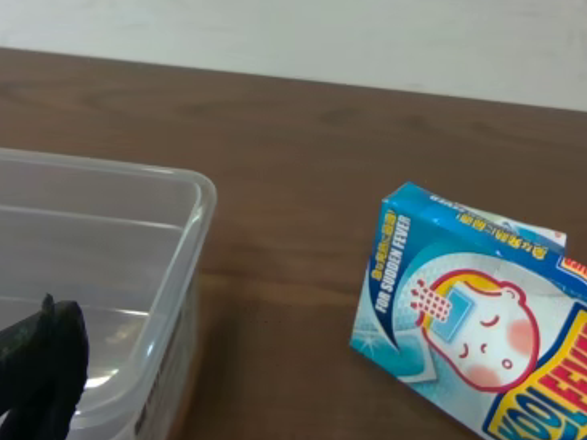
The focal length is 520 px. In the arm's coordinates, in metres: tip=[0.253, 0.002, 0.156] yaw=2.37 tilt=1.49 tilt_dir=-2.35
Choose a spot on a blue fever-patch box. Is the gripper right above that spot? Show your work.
Blue fever-patch box: at (557, 328)
Spot straight below the gripper: below the image
Gap right in the image ≈ 0.095 m
Gap up in the image ≈ 0.089 m
Image right, in the arm's axes = (cos(yaw), sin(yaw)) = (cos(2.37), sin(2.37)) = (-0.717, 0.697)
Image up, in the arm's axes = (-sin(yaw), cos(yaw)) = (-0.697, -0.717)
Move = gap right * image right + gap up * image up = 0.095 * (-0.717, 0.697) + 0.089 * (-0.697, -0.717) = (-0.130, 0.002) m
New position = tip + move = (0.253, 0.002) + (-0.130, 0.002) = (0.123, 0.004) m
Length of the move = sqrt((-0.130)^2 + 0.002^2) = 0.130 m
Lined up (within 0.02 m)? 0.130 >= 0.02, so no
